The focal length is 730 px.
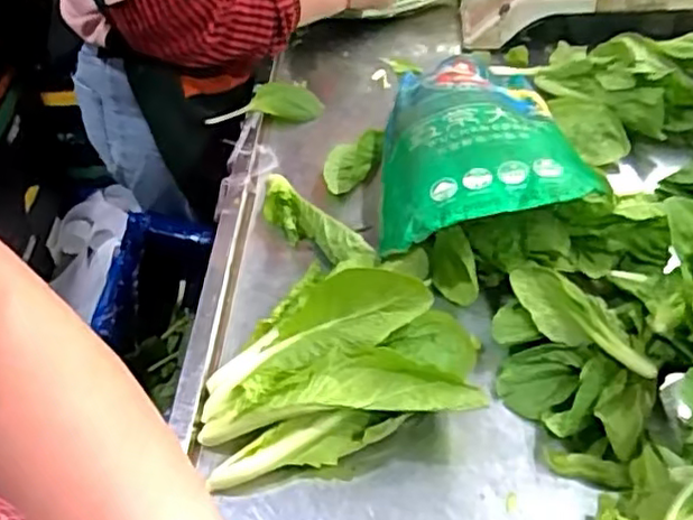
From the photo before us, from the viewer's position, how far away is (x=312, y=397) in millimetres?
539

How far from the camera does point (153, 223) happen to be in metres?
1.05

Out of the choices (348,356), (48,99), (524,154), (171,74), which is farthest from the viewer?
(48,99)

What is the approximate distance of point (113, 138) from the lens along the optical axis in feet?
3.20

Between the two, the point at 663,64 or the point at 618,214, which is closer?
the point at 618,214

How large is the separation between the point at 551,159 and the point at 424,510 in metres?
0.29

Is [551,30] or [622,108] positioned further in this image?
[551,30]

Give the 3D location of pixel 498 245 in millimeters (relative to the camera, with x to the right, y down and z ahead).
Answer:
(134, -13, 655)

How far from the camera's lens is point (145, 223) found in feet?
3.50

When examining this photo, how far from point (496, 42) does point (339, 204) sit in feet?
0.97

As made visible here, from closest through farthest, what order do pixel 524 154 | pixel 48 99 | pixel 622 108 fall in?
pixel 524 154, pixel 622 108, pixel 48 99

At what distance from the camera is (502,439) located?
0.57m

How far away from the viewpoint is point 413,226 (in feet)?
2.05

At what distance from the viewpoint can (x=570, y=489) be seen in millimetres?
548

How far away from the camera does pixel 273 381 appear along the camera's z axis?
56.3cm

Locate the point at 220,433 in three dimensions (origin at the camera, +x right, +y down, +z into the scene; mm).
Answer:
(-96, 132, 558)

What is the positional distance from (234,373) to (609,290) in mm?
324

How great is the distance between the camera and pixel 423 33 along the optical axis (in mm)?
961

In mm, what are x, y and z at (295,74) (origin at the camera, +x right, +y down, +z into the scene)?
(-66, -240, 935)

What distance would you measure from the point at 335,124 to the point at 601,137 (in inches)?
11.37

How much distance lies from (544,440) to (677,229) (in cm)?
18.3

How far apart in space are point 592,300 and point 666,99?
27.6cm

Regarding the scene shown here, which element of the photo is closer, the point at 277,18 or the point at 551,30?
the point at 277,18
